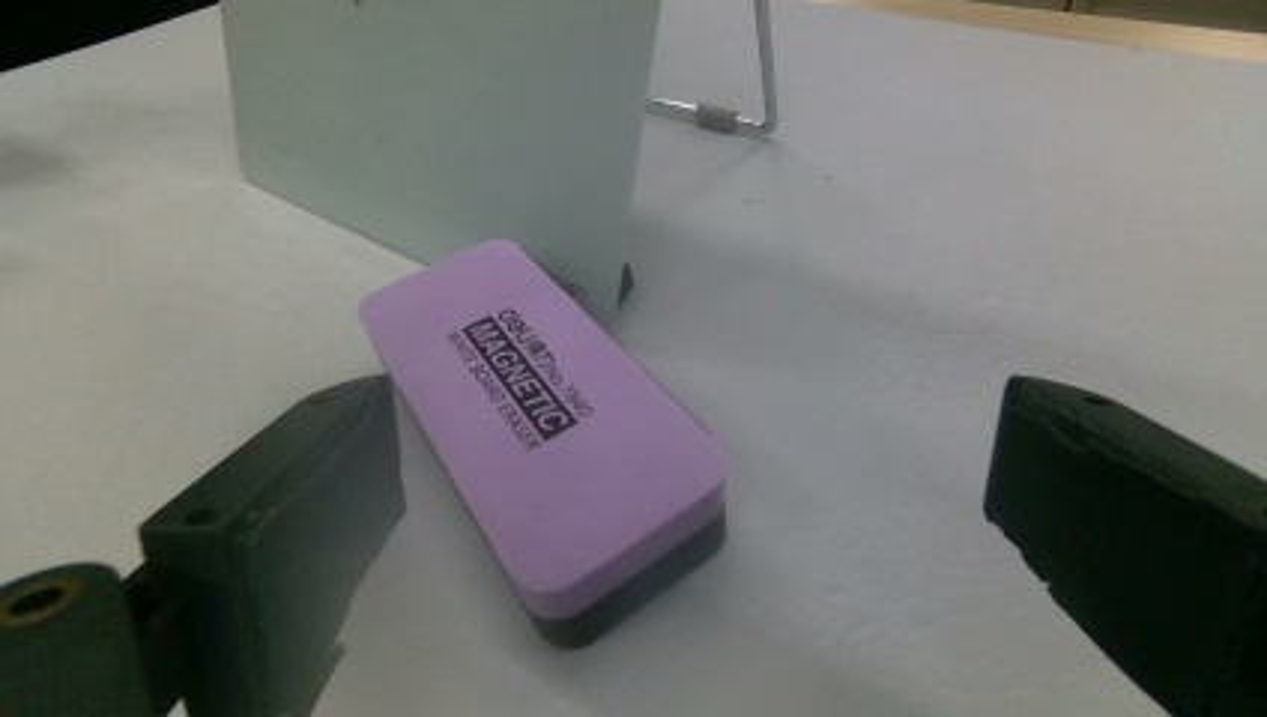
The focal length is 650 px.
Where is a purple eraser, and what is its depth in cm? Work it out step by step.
Location: (584, 461)
Endpoints: (456, 482), (644, 372)
Span in the image = √((644 − 456)² + (482 − 372)²) = 218 px
Actual span ≈ 4.9 cm
Depth = focal length × actual span / span in the image = 650 × 4.9 / 218 = 14.6 cm
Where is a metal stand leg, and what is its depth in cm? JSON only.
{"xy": [706, 115], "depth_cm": 29.2}
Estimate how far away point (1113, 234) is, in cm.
22.0
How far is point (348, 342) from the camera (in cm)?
21.3
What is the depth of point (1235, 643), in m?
0.061
